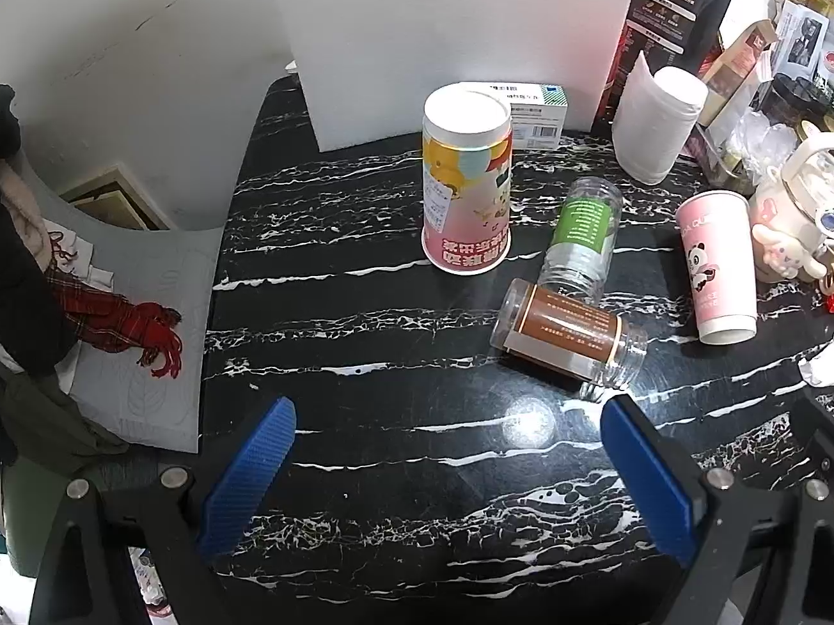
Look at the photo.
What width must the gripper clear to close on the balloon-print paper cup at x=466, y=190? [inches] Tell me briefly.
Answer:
Around 2.7 in, I'd say.
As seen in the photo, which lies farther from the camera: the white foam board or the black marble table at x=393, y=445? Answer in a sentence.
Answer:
The white foam board is further away.
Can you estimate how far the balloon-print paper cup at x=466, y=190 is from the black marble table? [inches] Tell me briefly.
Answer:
About 8.5 in, straight-line.
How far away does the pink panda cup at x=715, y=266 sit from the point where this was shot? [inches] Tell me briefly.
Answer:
12.1 in from the camera.
